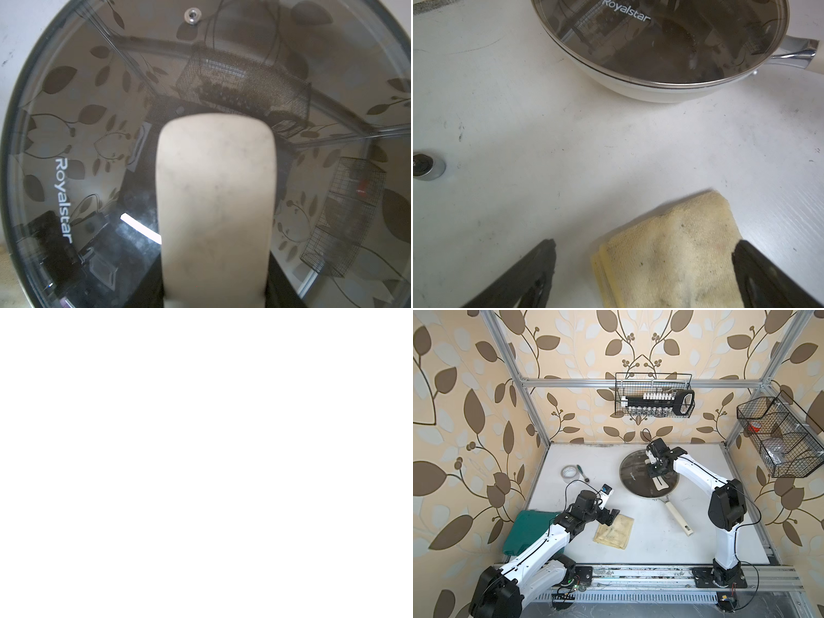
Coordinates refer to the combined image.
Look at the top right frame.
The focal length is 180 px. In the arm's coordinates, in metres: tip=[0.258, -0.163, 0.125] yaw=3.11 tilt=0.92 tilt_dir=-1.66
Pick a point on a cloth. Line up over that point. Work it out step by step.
Cloth: at (670, 252)
Where the gripper would land: (637, 244)
Gap right in the image: about 0.031 m
Gap up in the image: about -0.006 m
Image right, in the arm's axes = (cos(yaw), sin(yaw)) = (cos(3.11), sin(3.11)) = (-1.000, 0.032)
Image up, in the arm's axes = (-sin(yaw), cos(yaw)) = (-0.032, -1.000)
Move = gap right * image right + gap up * image up = 0.031 * (-1.000, 0.032) + (-0.006) * (-0.032, -1.000) = (-0.031, 0.007) m
Goal = tip + move = (0.258, -0.163) + (-0.031, 0.007) = (0.227, -0.156) m
Length of the move = sqrt((-0.031)^2 + 0.007^2) = 0.032 m
Lined up before moving (within 0.02 m)? 0.032 >= 0.02, so no
